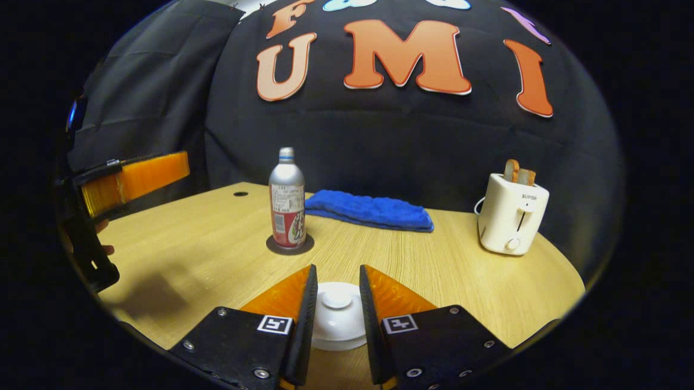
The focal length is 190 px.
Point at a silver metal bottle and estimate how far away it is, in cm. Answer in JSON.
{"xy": [287, 179], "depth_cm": 28.9}
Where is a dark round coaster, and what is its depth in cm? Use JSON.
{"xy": [284, 251], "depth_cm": 32.6}
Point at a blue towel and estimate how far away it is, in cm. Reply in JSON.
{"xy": [388, 214], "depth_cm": 46.2}
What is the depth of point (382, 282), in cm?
11.5
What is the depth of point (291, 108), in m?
0.607
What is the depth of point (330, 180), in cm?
63.9
